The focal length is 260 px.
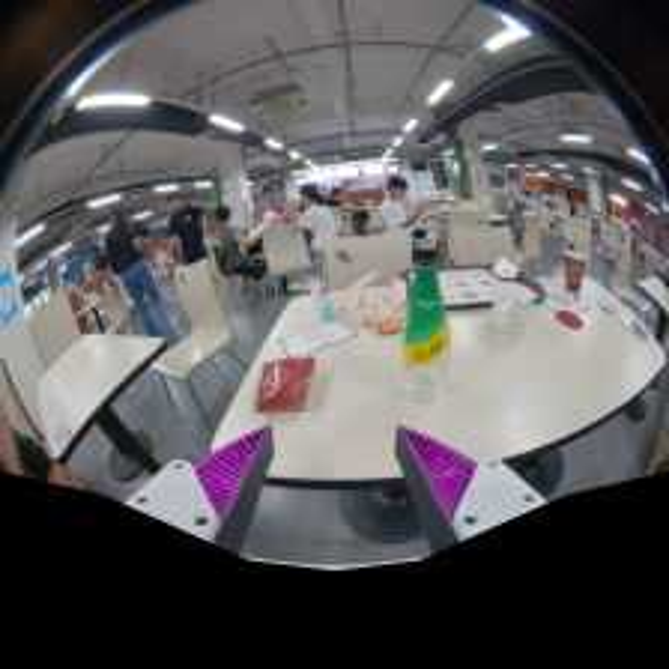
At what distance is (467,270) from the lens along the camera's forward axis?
769 millimetres

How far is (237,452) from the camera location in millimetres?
109

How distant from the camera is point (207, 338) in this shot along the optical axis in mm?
1360

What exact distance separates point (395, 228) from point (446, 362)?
2.410 metres

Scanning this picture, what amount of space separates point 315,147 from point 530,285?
801.7 cm

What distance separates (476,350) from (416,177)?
801.3cm

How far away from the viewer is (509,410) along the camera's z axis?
30.0 centimetres

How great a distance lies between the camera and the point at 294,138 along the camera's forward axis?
580.4 cm

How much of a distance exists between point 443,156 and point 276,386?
8.128 metres

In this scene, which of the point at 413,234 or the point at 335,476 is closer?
the point at 335,476

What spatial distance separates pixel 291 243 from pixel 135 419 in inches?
72.21

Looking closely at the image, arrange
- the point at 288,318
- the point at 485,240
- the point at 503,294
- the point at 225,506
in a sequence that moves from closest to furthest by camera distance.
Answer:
the point at 225,506, the point at 503,294, the point at 288,318, the point at 485,240

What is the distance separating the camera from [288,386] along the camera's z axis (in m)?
0.375

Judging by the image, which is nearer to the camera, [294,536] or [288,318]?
[288,318]

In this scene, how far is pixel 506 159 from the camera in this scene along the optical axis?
502.4cm

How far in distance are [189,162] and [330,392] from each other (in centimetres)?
789.1

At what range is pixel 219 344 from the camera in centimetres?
127.2

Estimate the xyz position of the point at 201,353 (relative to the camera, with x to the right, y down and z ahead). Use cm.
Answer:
(-69.7, 10.8, 122.3)

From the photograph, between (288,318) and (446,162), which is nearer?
(288,318)

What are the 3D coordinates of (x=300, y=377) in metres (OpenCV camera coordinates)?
(-0.055, 0.068, 0.389)

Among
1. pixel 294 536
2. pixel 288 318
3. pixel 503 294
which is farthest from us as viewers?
pixel 294 536

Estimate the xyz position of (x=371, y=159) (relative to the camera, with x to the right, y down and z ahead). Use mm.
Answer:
(1077, -5245, 6576)

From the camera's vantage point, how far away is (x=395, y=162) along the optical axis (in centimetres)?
646.7
